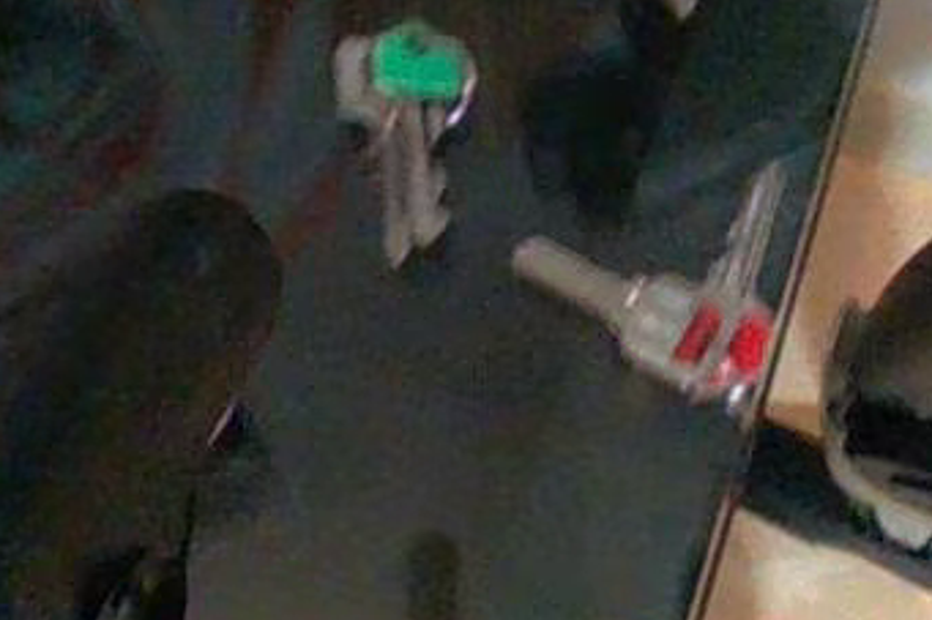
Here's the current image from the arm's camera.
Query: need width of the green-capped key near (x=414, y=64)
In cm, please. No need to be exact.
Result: Just about 2 cm.
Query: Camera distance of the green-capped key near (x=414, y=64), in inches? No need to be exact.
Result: Close to 10 in.
